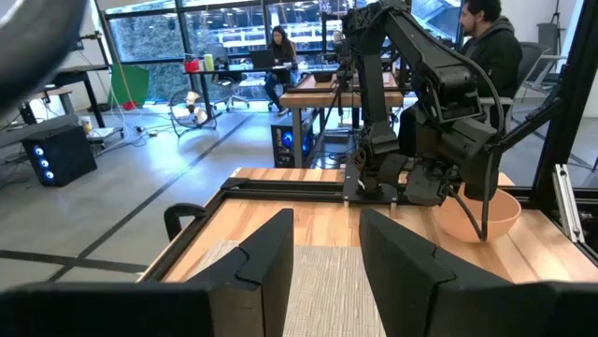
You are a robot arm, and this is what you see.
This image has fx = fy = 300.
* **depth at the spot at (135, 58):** 4.70m
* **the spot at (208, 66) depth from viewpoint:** 4.16m
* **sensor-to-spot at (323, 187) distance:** 0.77m
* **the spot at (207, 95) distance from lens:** 4.43m
